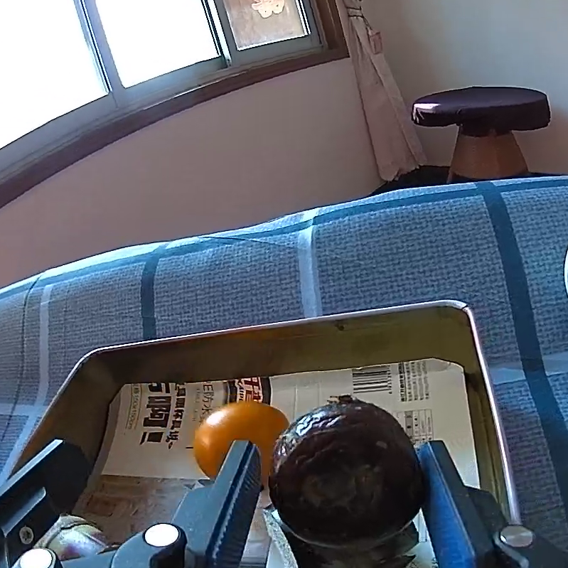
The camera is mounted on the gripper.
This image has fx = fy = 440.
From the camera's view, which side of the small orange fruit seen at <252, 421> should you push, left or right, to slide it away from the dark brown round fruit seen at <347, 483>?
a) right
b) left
a) right
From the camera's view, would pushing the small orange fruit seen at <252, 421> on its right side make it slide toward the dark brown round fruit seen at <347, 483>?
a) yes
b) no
b) no
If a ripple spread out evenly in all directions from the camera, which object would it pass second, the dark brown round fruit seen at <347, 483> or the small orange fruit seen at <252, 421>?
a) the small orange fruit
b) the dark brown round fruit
a) the small orange fruit
